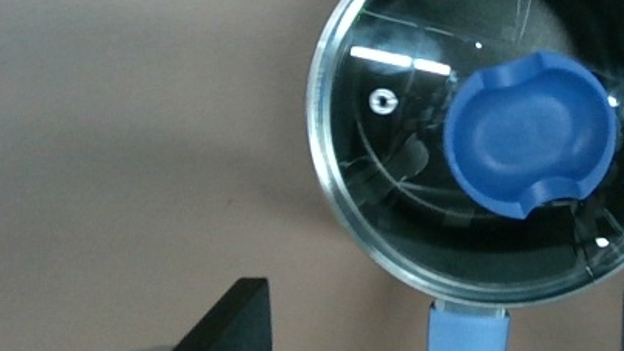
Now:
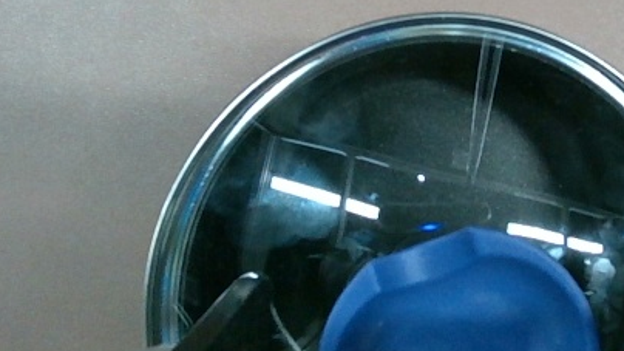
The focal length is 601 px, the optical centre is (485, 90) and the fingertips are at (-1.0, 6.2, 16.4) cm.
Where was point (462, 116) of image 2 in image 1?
out of view
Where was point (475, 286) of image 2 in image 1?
[542, 86]
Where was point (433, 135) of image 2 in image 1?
[486, 12]
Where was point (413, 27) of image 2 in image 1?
out of view
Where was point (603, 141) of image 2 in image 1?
[618, 16]
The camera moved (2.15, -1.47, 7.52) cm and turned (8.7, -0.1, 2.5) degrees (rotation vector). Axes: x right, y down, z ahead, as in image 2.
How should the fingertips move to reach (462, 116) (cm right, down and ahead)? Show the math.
In image 1: out of view, so can't triangulate
Estimated depth ≈ 20.0 cm
Right of the camera = (x - centre x) * depth / focal length = (462 - 485) * 20.0 / 601 = -0.8 cm
Down from the camera = (y - centre y) * depth / focal length = (116 - 90) * 20.0 / 601 = 0.9 cm
From the fingertips = (right, down, depth) - fingertips = (-0.8, 0.9, 20.0) - (-1.0, 6.2, 16.4) = (0.2, -5.3, 3.6) cm
Between the fingers? no
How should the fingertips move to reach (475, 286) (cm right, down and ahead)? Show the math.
In image 1: (542, 86)
Lens distortion: small
Corrected for the turn = (542, 86) rotated by (-8.7, 0.1, -2.5) degrees = (545, 175)
Shift in y = 175 - 286 = -111 px
Pixels from centre = 175 - 90 = 85 px
Depth = (focal length * move down - pixels from centre * move ahead) / shift = (601 * (-1.47) - 85 * 7.52) / (-111) = (-883.47 - 639.2) / (-111) = -1522.67 / (-111) = 13.7 cm
Right of the camera = (x - centre x) * depth / focal length = (475 - 485) * 13.7 / 601 = -0.2 cm
Down from the camera = (y - centre y) * depth / focal length = (286 - 90) * 13.7 / 601 = 4.5 cm
From the fingertips = (right, down, depth) - fingertips = (-0.2, 4.5, 13.7) - (-1.0, 6.2, 16.4) = (0.8, -1.7, -2.7) cm
Between the fingers? no
